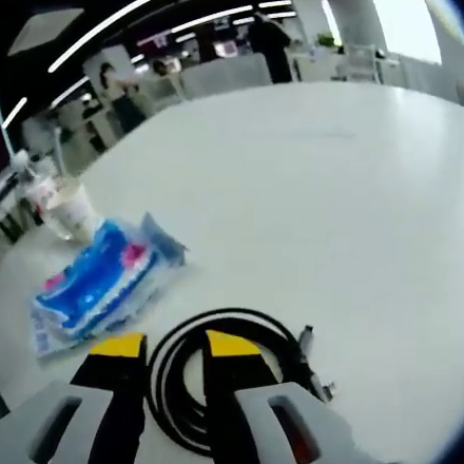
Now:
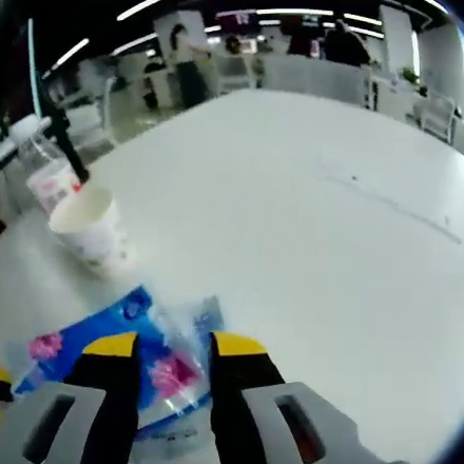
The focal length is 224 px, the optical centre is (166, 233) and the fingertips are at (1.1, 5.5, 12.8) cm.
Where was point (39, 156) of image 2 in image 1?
[32, 175]
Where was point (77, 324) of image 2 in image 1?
[73, 260]
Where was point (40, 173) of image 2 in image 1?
[34, 184]
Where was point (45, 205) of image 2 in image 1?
[40, 203]
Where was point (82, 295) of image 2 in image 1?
[74, 255]
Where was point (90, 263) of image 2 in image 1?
[75, 226]
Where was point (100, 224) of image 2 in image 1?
[77, 196]
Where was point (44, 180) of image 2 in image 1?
[37, 188]
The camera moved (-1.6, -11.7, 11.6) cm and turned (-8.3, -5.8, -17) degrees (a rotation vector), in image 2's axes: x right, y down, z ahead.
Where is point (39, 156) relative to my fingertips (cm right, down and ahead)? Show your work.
Match in image 1: (32, 175)
Lens distortion: too large to triangulate
Depth ~ 18.8 cm
Right of the camera ~ -12.7 cm
Down from the camera ~ -7.7 cm
Offset = (right, down, depth) - fingertips = (-12.7, -7.7, 18.8) - (1.1, 5.5, 12.8) = (-13.8, -13.2, 6.0) cm
If I closed now, would that point be between the fingertips? no
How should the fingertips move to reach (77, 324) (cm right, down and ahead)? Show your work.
Match in image 1: (73, 260)
Lens distortion: too large to triangulate
Depth ~ 17.2 cm
Right of the camera ~ -7.7 cm
Down from the camera ~ 7.9 cm
Offset = (right, down, depth) - fingertips = (-7.7, 7.9, 17.2) - (1.1, 5.5, 12.8) = (-8.8, 2.4, 4.4) cm
If I closed now, would that point be between the fingertips? no
